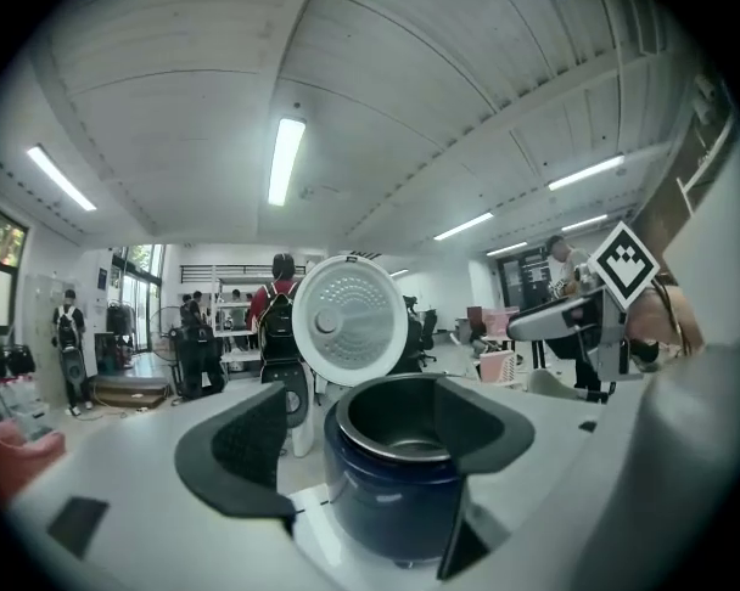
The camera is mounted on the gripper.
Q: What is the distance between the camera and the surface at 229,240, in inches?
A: 104.8 inches
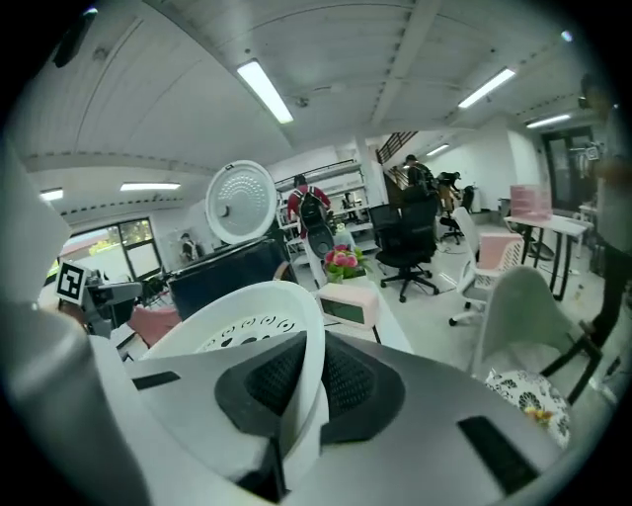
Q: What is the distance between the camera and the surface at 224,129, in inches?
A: 67.8 inches
